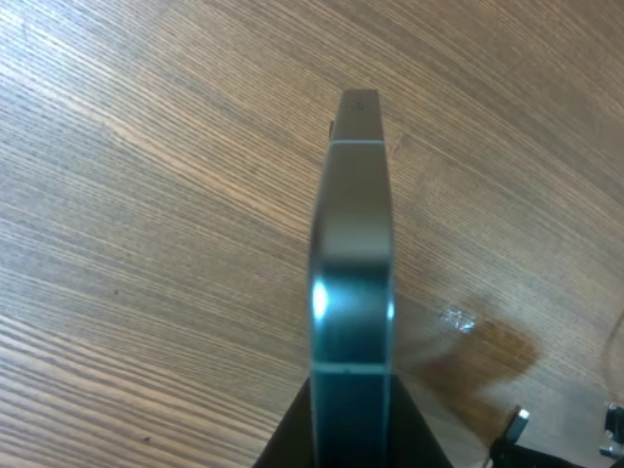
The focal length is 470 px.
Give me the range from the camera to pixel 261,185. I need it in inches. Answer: Approximately 12.3 inches
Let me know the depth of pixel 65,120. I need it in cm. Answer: Approximately 28.3 centimetres
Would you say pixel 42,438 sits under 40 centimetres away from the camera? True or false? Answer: True
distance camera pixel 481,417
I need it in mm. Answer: Approximately 385 millimetres
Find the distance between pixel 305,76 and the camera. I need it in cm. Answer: Approximately 30.5 centimetres
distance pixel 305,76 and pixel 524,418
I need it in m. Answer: Approximately 0.342 metres
